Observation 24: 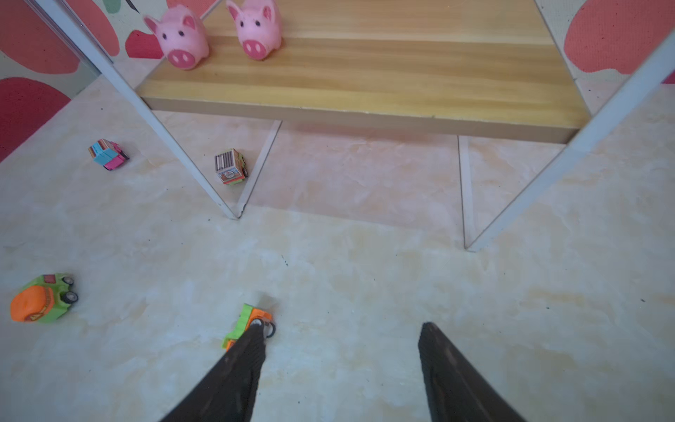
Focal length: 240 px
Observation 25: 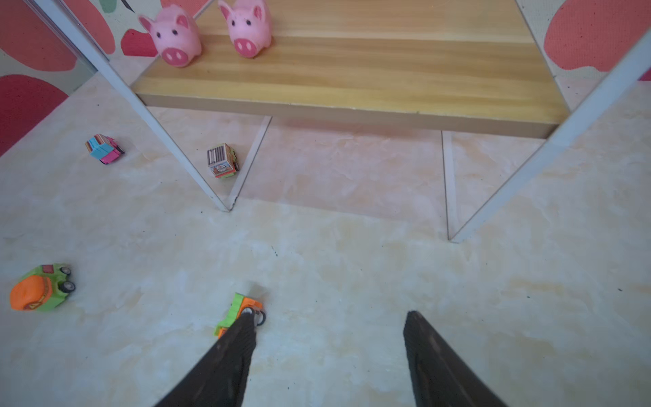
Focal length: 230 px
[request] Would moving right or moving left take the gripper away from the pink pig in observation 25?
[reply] Right.
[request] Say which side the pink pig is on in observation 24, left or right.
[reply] Left.
